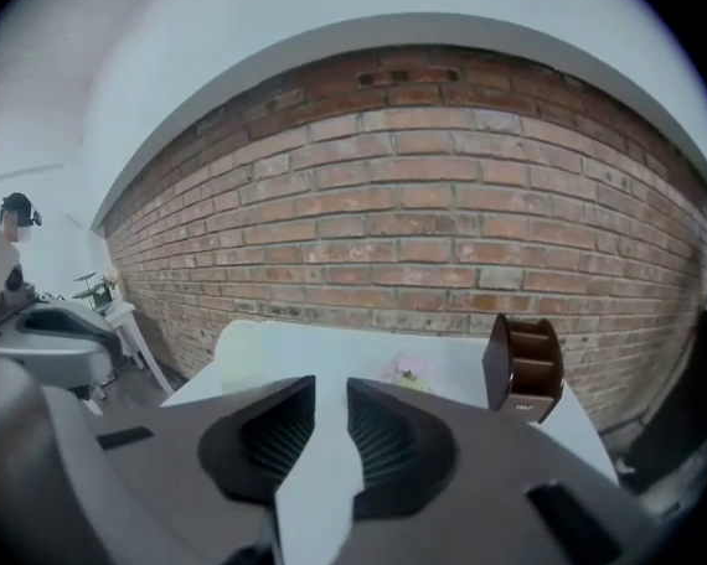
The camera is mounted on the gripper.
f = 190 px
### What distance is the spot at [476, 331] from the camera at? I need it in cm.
43.4cm

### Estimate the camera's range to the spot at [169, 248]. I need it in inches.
23.4in

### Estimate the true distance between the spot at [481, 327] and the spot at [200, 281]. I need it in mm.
955mm

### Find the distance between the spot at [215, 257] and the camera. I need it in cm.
54.5cm

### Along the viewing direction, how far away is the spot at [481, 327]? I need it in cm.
42.8cm

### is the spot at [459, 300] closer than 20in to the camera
yes

